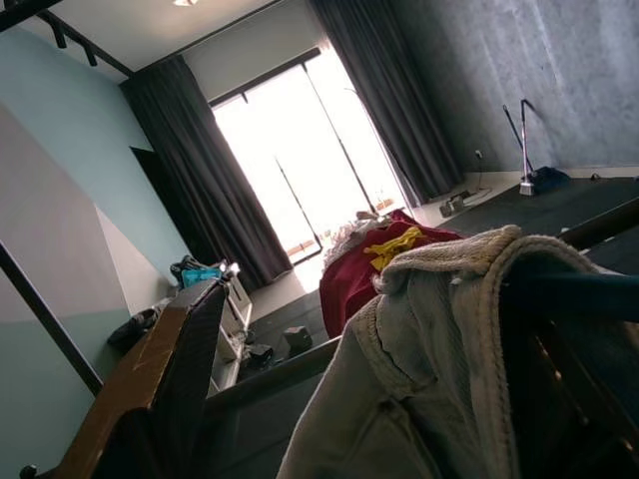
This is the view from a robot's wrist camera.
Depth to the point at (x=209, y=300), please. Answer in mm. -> The point at (x=209, y=300) sits about 92 millimetres away.
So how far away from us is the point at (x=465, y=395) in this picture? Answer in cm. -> That's 8.5 centimetres.
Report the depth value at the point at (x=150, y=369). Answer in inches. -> About 2.7 inches from the camera.
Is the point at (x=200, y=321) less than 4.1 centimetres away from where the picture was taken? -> no
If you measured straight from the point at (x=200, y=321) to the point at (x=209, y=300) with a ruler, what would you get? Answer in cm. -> roughly 0.8 centimetres
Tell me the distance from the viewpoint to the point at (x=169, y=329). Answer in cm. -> Depth: 7.7 centimetres.
